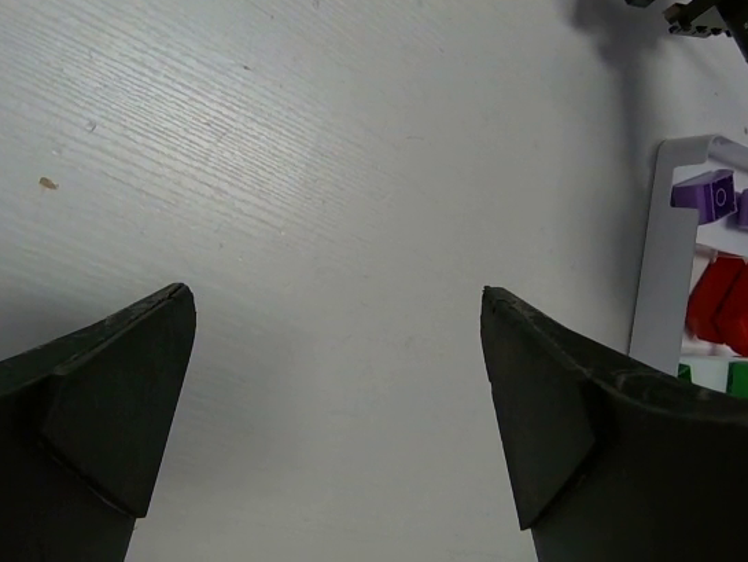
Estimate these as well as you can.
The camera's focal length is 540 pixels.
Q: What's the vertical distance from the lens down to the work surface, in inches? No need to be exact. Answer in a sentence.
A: It's 10 inches up.
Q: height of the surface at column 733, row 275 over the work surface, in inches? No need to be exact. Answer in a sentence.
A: Its height is 1 inch.
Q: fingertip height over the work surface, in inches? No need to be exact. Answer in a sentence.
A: The drop is 5 inches.
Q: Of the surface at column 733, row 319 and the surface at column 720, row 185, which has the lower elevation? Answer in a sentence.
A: The surface at column 720, row 185 is lower.
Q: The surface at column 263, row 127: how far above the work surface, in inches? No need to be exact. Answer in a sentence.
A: Its height is 0 inches.
